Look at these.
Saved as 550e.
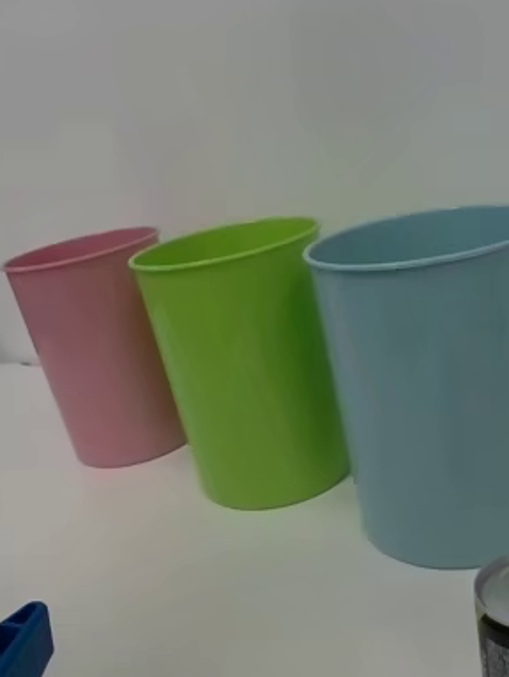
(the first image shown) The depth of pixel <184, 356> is 22.4 inches.
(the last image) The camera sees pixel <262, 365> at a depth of 21.8 inches.
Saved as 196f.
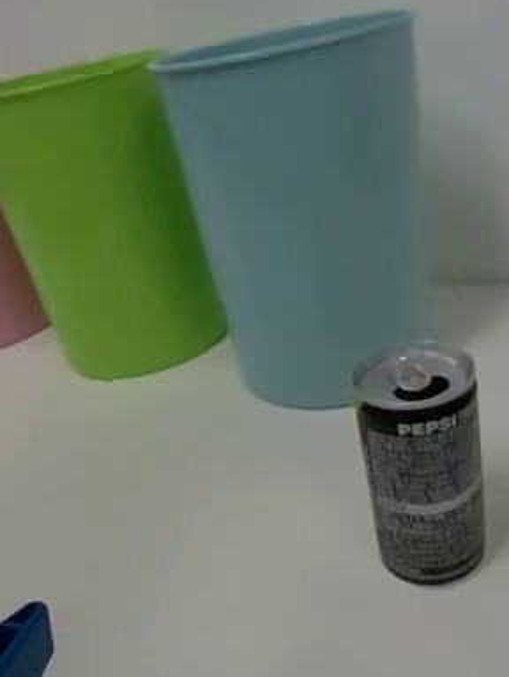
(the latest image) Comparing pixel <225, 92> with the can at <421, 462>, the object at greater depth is pixel <225, 92>.
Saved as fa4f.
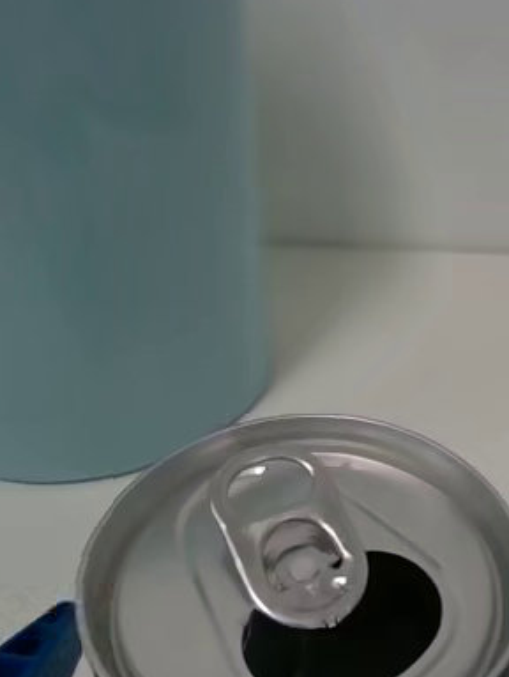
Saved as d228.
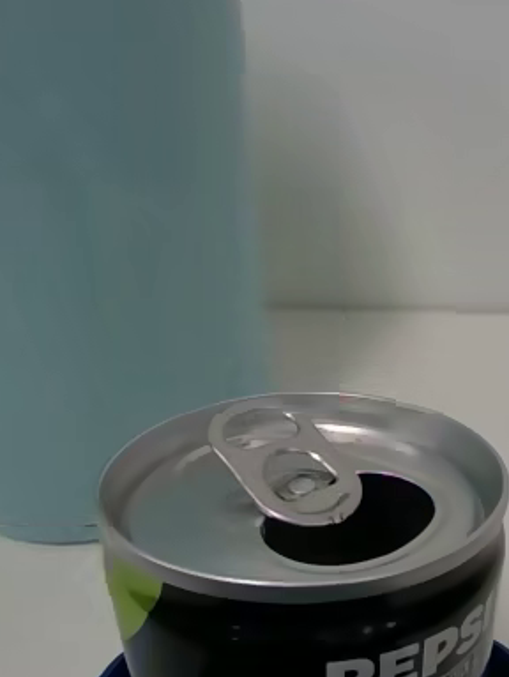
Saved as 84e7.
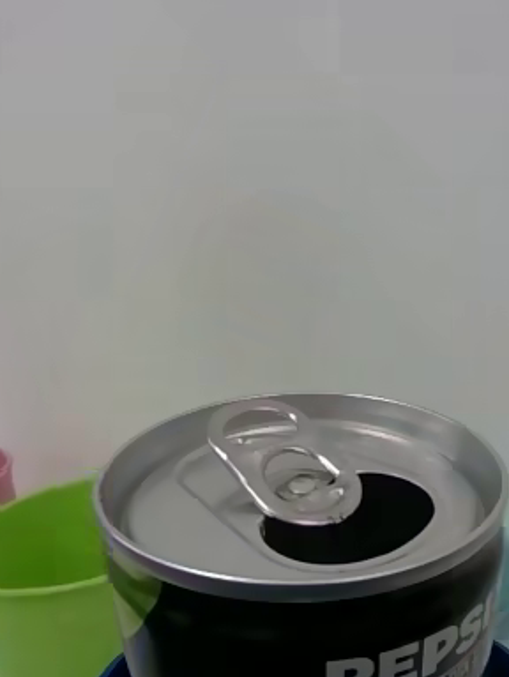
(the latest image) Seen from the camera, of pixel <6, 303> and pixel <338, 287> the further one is pixel <6, 303>.
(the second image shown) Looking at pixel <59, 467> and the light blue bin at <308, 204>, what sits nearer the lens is the light blue bin at <308, 204>.
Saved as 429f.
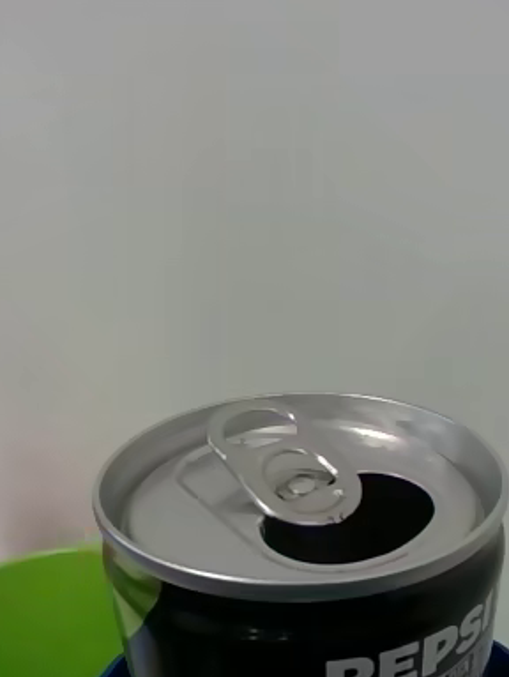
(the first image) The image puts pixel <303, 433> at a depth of 22.8 inches.
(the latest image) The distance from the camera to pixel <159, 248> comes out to 13.5 inches.
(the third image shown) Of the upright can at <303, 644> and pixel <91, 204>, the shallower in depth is the upright can at <303, 644>.
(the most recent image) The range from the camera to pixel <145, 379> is 15.1 inches.
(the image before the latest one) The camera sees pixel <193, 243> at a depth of 20.2 inches.
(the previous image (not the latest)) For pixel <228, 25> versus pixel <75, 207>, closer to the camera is pixel <228, 25>.
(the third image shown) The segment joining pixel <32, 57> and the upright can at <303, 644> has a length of 6.3 inches.
